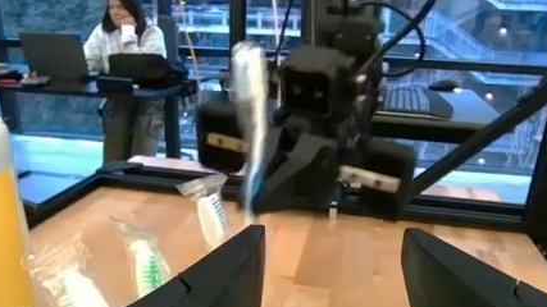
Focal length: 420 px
Would the tool's pointing direction hit within 0.025 m of the toothbrush at column 249, row 72?
[a] No
[b] Yes
Answer: [a]
Report the distance the toothbrush at column 249, row 72 lies ahead of the fingertips along the gripper's heading.
[a] 0.16 m
[b] 0.08 m
Answer: [a]
